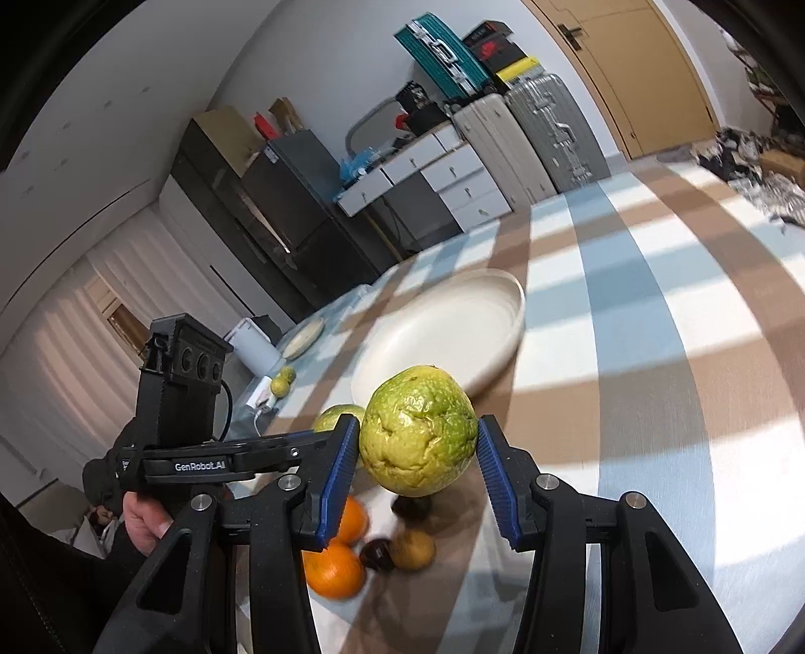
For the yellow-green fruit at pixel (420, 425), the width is 0.048 m.
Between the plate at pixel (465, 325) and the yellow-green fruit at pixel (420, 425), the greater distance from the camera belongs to the plate.
